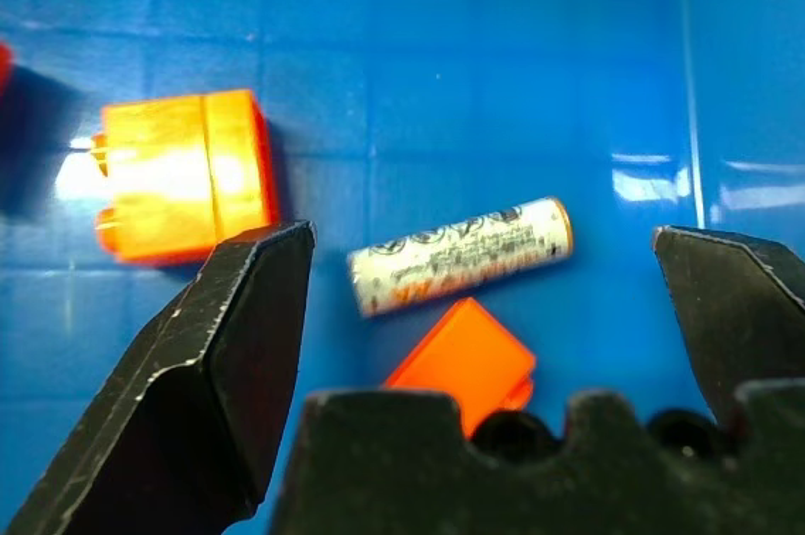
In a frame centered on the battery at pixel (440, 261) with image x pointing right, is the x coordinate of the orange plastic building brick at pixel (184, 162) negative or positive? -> Negative
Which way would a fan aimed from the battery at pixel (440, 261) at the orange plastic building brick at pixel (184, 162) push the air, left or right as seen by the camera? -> Left
